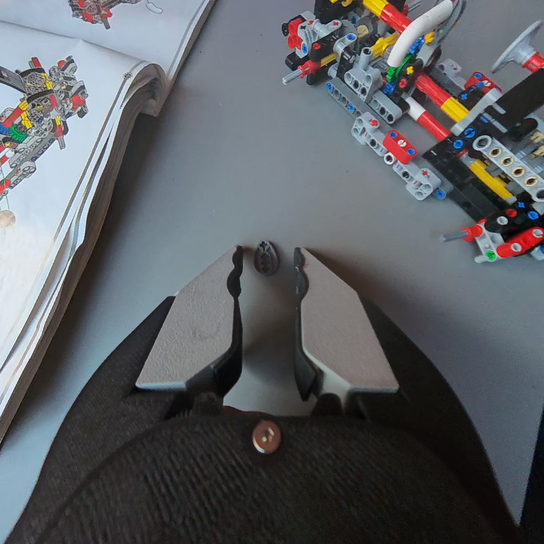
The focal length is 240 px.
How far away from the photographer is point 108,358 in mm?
70

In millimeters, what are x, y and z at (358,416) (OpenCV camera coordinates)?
(22, 37, 61)

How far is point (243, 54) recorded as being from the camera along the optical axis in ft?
0.639

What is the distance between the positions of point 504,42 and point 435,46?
131 mm

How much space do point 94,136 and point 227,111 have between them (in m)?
0.093

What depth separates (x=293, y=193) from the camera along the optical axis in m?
0.166

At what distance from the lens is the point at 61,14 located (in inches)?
7.58

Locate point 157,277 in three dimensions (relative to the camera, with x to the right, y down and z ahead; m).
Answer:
(-0.073, 0.003, 0.150)

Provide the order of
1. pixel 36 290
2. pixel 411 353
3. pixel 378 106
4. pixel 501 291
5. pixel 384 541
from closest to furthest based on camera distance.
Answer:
pixel 384 541
pixel 411 353
pixel 36 290
pixel 501 291
pixel 378 106

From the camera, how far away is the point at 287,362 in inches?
5.48

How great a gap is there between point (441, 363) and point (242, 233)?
14.4 cm

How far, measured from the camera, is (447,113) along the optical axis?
6.09 inches

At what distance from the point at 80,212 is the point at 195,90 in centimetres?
13.0

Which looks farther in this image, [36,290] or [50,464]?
[36,290]

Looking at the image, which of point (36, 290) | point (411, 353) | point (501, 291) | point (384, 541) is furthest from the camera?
point (501, 291)

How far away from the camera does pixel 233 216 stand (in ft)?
0.527

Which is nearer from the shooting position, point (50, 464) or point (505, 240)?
point (50, 464)

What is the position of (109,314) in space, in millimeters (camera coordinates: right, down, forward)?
(-99, 26, 144)

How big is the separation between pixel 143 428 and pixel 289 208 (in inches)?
5.57

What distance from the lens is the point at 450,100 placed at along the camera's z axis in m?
0.151

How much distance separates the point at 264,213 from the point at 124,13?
21.5 centimetres

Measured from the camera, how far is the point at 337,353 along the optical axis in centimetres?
7.2

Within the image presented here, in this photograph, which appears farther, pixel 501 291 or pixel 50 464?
pixel 501 291
